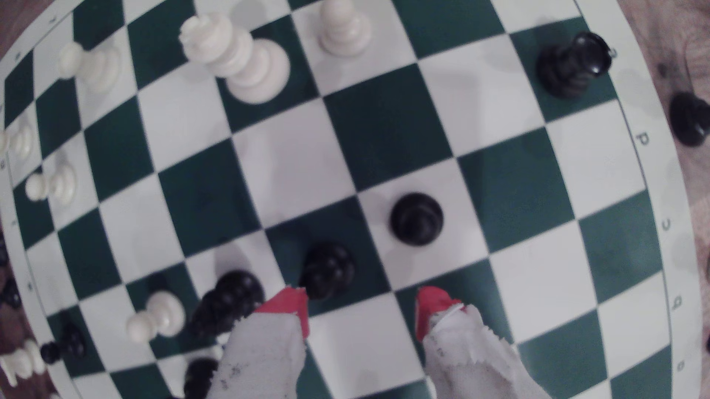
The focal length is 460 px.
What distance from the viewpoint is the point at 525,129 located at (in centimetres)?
15.7

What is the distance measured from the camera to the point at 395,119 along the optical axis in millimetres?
159

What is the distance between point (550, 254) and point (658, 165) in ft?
0.207

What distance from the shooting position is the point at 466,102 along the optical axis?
0.157 m

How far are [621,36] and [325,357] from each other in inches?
7.05

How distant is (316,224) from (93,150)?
0.366ft

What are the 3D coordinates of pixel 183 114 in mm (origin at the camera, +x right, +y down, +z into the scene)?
(-75, -38, 164)

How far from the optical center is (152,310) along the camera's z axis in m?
0.160

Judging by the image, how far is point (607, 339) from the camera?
15.9cm

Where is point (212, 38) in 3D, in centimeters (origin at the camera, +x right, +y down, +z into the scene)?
(-4.4, -4.6, 10.9)

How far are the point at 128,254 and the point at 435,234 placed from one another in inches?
5.03

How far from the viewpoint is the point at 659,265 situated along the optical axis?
0.510 feet

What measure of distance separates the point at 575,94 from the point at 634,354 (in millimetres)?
114

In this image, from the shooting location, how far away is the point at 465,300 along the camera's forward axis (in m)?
0.162

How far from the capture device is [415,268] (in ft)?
0.532

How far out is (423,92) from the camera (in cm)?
15.8

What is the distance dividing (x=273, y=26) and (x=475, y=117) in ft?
0.275

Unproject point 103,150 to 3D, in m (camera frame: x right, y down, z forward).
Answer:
(-0.119, -0.026, 0.168)
